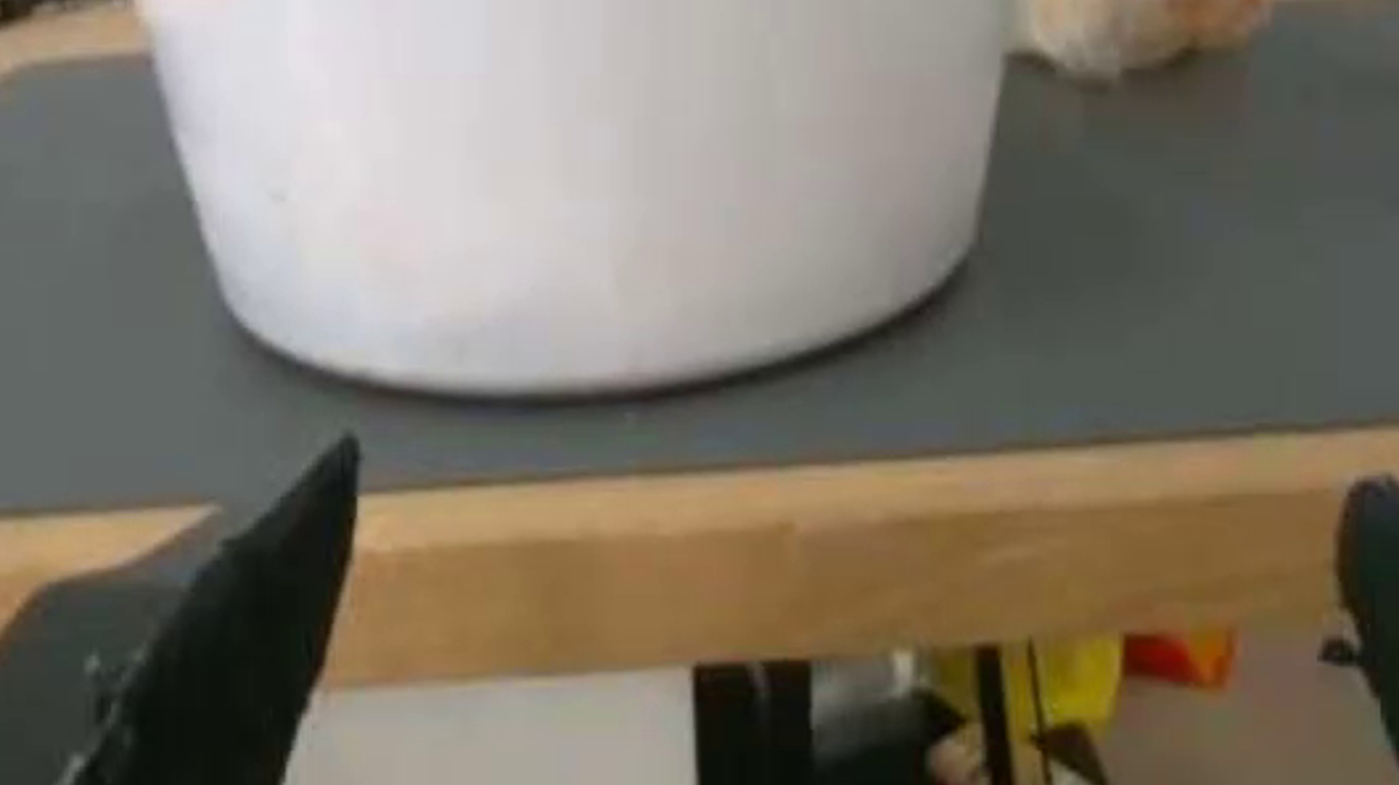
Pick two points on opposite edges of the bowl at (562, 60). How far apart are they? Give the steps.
Real size ≈ 19.0 cm
Endpoints: (156, 79), (1010, 41)
Size in pixels = √((1010 − 156)² + (79 − 41)²) = 855 px
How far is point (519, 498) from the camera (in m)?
0.252
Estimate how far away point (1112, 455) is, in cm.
25.7
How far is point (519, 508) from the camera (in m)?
0.249
